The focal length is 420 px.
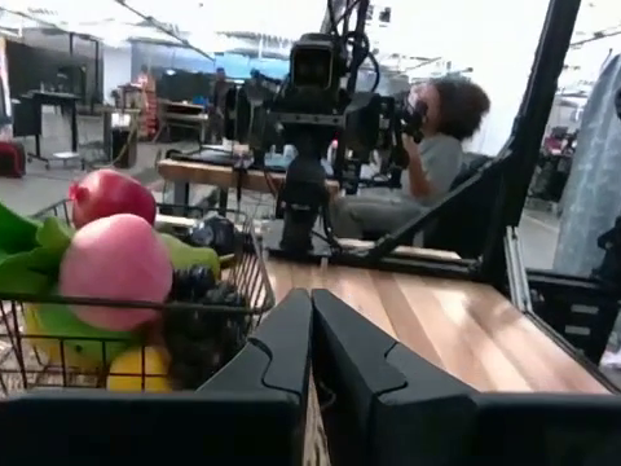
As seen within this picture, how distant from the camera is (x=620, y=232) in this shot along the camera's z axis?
75.2cm

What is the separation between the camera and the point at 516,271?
2.351 ft

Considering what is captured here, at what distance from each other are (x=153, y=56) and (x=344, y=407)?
550.9 centimetres

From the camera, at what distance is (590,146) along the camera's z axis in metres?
2.59

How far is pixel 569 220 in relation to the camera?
8.711ft

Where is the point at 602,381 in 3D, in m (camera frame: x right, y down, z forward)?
(0.336, 0.172, 0.506)

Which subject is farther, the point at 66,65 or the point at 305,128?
the point at 66,65

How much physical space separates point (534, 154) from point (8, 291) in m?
0.75

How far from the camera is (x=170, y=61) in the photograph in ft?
15.92

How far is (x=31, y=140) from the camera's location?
180.12 inches

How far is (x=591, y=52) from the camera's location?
3.88 meters

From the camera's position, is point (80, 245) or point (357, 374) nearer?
point (357, 374)

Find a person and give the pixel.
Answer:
(437,130)

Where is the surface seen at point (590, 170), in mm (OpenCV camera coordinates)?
(1605, -361, 2525)

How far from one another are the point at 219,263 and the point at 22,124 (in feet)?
17.53

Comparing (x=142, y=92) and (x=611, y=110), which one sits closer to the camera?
(x=611, y=110)

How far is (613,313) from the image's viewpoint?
30.36 inches

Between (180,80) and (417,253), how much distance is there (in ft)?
15.93
